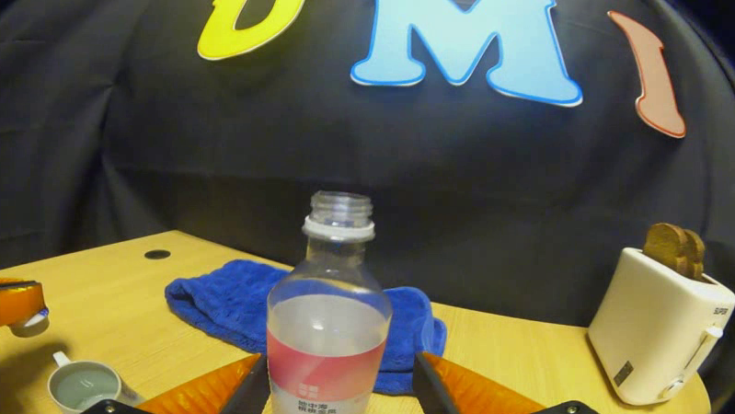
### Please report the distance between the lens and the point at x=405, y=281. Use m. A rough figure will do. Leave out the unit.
0.46

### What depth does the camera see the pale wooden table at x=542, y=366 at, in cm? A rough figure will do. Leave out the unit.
25

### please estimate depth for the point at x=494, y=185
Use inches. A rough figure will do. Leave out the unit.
15

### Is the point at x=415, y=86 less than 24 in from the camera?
yes

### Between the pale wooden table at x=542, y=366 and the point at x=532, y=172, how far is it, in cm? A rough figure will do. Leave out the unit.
29

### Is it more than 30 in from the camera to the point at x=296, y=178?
no

